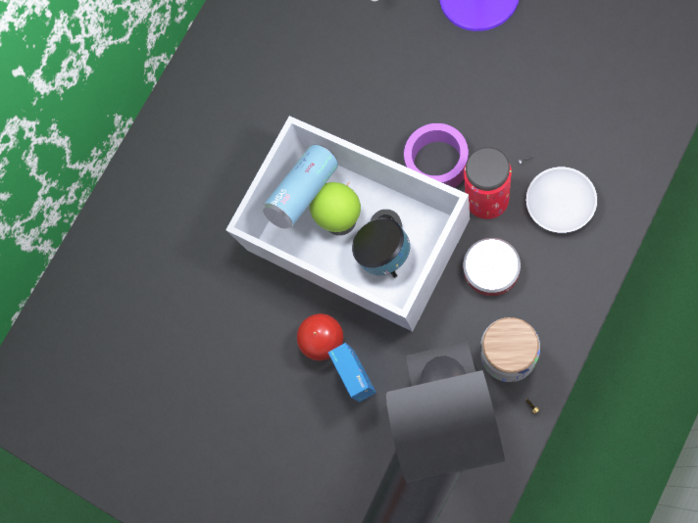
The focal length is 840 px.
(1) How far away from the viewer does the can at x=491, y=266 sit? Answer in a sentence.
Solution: The can at x=491, y=266 sits about 4.1ft away.
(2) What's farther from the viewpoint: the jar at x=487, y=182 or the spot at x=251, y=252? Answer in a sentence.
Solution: The spot at x=251, y=252 is more distant.
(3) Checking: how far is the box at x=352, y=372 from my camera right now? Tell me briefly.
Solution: About 4.0ft from the camera.
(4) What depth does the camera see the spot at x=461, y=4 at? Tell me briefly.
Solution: Maybe 4.6ft.
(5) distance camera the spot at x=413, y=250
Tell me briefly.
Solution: About 4.3ft.
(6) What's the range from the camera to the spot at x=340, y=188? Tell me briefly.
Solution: Approximately 4.2ft.
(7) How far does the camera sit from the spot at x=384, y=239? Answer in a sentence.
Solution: I'd estimate 4.1ft.
